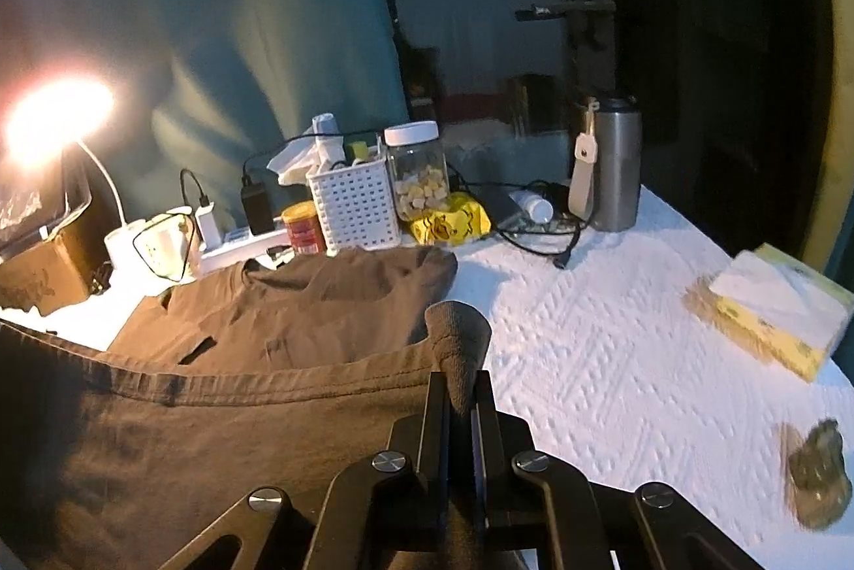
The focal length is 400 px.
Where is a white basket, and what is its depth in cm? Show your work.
Pixel: (354, 198)
Edges: (319, 220), (393, 198)
Size in pixels = sqrt((393 - 319)^2 + (220 - 198)^2) = 77 px
Actual size ≈ 9.7 cm
Depth = focal length * actual size / size in pixels = 400 * 9.7 / 77 = 50.4 cm
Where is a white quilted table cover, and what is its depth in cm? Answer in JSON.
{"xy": [626, 387], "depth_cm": 27.4}
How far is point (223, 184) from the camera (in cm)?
52.8
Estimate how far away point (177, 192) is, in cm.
54.3
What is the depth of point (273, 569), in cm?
5.1
